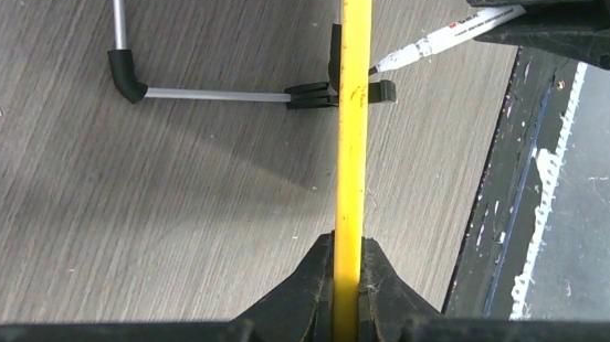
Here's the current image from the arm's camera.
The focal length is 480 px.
Q: What's the distance to the white marker seen at column 461, row 31 from the camera position?
A: In this image, the depth of the white marker seen at column 461, row 31 is roughly 22.8 centimetres.
Q: How much do the fingers need to go left or right to get in line with the white marker seen at column 461, row 31?
A: The horizontal offset in the image from the tool tip to the white marker seen at column 461, row 31 is 5.5 centimetres right.
